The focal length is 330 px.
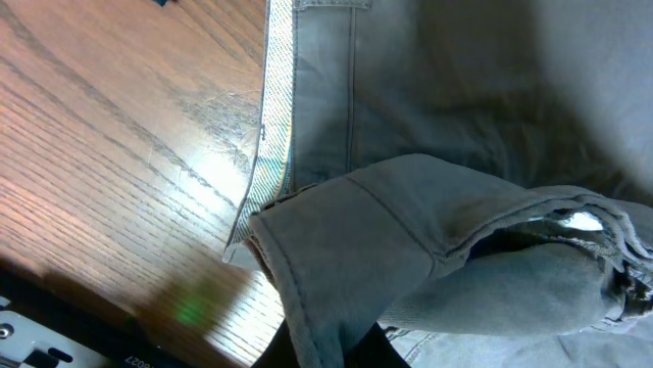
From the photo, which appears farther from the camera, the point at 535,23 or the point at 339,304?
the point at 535,23

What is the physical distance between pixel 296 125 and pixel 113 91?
0.373 ft

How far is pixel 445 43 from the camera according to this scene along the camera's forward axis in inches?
7.91

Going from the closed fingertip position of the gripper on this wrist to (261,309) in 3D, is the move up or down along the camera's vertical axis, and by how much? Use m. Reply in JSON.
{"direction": "down", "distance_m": 0.058}

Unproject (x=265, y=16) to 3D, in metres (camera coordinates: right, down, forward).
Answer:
(-0.037, -0.100, 0.196)

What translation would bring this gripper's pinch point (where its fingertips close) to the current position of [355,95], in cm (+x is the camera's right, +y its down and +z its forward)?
(1.8, -8.9, 11.0)

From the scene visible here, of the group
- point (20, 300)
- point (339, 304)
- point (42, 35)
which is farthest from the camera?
point (20, 300)

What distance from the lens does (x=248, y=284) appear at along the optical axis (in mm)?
240

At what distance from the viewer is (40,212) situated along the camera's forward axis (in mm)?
217

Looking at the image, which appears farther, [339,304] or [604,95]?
[604,95]

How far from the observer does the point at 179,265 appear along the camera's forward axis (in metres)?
0.233

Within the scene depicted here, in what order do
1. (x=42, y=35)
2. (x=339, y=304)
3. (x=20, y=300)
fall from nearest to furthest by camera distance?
1. (x=339, y=304)
2. (x=42, y=35)
3. (x=20, y=300)

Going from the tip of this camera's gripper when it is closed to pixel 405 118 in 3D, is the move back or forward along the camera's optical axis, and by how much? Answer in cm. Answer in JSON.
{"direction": "forward", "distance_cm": 11.4}

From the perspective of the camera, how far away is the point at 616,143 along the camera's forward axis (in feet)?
0.714

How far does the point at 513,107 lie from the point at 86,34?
10.43 inches

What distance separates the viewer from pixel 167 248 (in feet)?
0.751

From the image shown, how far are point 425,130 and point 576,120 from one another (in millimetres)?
101

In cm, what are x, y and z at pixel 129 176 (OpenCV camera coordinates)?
(-13.0, -0.6, 21.5)

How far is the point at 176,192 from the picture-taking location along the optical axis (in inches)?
8.64

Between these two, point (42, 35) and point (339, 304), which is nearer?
point (339, 304)

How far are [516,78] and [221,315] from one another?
26.0 centimetres

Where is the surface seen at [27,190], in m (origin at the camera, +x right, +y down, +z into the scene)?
(-0.196, 0.004, 0.213)

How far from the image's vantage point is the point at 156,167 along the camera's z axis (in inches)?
8.44

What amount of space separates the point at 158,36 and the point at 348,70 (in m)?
0.115

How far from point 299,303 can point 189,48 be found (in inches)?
7.14

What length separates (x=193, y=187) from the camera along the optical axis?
0.720 ft

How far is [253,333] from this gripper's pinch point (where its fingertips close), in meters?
0.183
